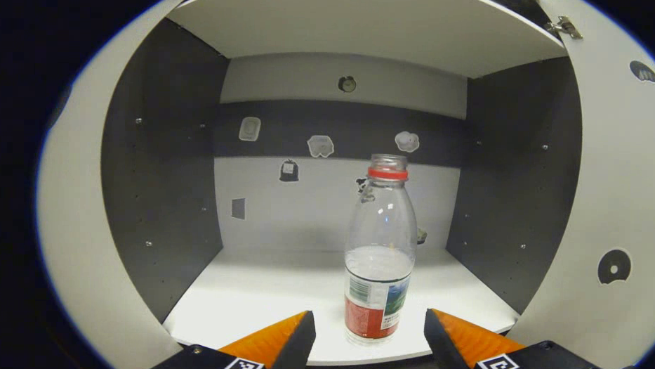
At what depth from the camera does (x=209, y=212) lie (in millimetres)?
381

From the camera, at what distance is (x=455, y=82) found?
368mm

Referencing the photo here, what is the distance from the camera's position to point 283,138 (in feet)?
1.30

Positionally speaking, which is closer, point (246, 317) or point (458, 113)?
point (246, 317)

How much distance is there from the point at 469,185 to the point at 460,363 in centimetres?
38.9

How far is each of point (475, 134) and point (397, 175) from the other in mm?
314

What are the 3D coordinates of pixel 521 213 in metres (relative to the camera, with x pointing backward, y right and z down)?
(-0.223, 0.267, 0.038)

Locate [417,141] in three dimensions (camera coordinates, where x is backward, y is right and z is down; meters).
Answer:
(-0.390, 0.164, -0.095)

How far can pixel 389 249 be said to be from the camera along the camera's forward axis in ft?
0.50

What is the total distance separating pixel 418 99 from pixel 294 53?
10.42 inches

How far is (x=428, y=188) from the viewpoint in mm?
406

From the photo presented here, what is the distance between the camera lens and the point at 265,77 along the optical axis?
37.8 cm

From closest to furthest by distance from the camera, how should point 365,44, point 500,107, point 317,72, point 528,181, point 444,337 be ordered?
1. point 444,337
2. point 528,181
3. point 500,107
4. point 365,44
5. point 317,72

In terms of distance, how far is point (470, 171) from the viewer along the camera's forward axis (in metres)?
0.36

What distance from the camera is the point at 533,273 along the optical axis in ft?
0.57

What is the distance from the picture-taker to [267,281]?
321 mm

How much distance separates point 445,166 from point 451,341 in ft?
1.28

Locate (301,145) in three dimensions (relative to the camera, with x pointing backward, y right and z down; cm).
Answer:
(-39.7, -4.8, -7.9)

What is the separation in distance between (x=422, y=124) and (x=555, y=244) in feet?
1.07

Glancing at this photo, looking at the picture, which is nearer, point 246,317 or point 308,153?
point 246,317

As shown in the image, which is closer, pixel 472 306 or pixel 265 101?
pixel 472 306

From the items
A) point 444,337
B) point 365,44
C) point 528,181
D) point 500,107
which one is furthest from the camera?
point 365,44

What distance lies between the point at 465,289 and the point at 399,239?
0.821ft
